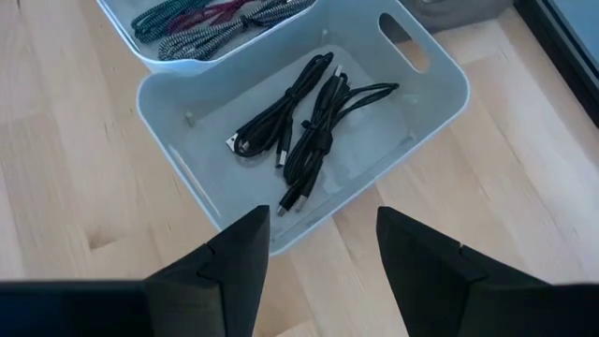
the grey bin at [219, 97] left-right relation to gripper	left
TCP to the grey bin at [219, 97] along tool axis (meters)	0.182
Gripper-view vertical move to the grey bin at [219, 97]	up
